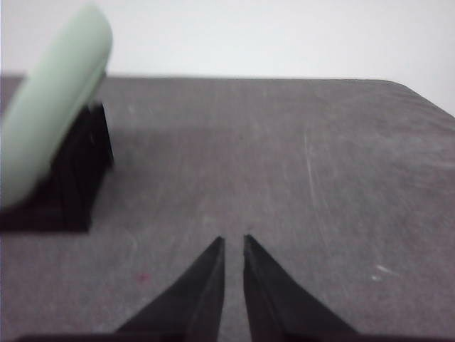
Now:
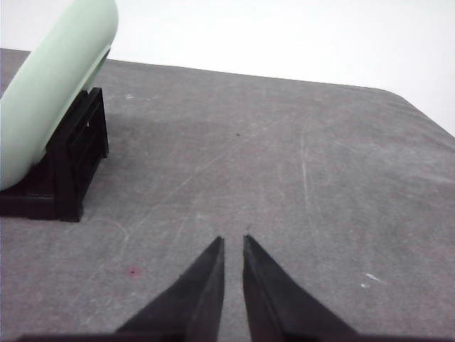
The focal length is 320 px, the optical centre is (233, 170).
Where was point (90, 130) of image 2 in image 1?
[94, 145]
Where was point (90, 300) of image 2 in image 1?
[102, 307]
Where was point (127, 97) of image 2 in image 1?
[129, 109]
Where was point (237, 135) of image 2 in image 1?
[240, 138]
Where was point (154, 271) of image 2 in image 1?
[163, 277]
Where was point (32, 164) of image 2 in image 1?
[37, 181]
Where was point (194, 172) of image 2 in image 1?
[199, 177]
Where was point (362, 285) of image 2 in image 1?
[374, 277]
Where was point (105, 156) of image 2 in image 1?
[111, 168]
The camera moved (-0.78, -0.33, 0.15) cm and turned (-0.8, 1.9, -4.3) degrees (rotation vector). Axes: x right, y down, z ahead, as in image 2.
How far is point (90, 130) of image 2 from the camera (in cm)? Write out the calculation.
Match in image 1: (94, 145)
Lens distortion: small
Without the rotation = (94, 145) rotated by (0.8, -1.9, 4.3) degrees = (83, 129)
Disparity in x = 83 − 90 = -7 px, too small to triangulate
Estimated depth ≈ 30.4 cm
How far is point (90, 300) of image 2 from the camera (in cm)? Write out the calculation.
Match in image 1: (102, 307)
Lens distortion: small
Without the rotation = (102, 307) rotated by (0.8, -1.9, 4.3) degrees = (80, 293)
Disparity in x = 80 − 90 = -10 px
Pixels from centre = 80 − 233 = -153 px
Depth = (focal length × move right − pixels from centre × move ahead) / disparity = (320 × (-0.78) − (-153) × 0.15) / (-10) = (-249.6 − (-22.95)) / (-10) = -226.65 / (-10) = 22.7 cm
